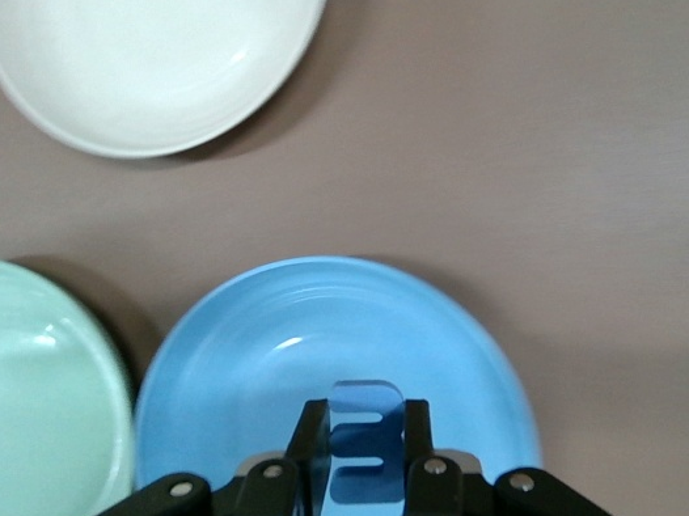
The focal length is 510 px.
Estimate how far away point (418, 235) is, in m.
0.27
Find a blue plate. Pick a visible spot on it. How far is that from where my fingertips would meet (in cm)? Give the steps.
Where the fingertips would meet: pixel (366, 425), depth ~ 16.4 cm
Blue plate: pixel (290, 329), depth ~ 25.4 cm
Ahead = object depth - fingertip depth = 25.4 - 16.4 = 9.0 cm
Right of the fingertips ~ -4.4 cm
Down from the fingertips ~ -1.5 cm
Distance = sqrt(ahead**2 + right**2 + down**2) = sqrt(9.0**2 + (-4.4)**2 + (-1.5)**2) = 10.1 cm
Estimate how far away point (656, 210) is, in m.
0.25
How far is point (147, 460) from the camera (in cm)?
24.4
